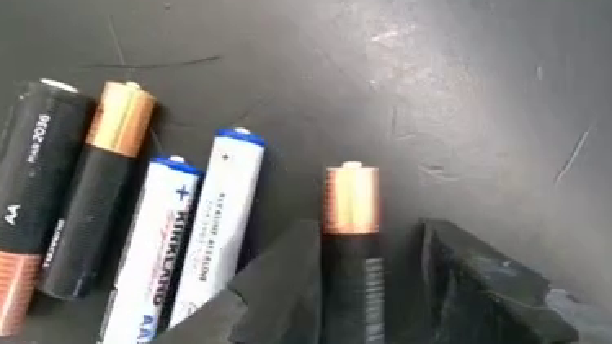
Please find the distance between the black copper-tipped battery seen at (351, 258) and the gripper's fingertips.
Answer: 0.7 cm
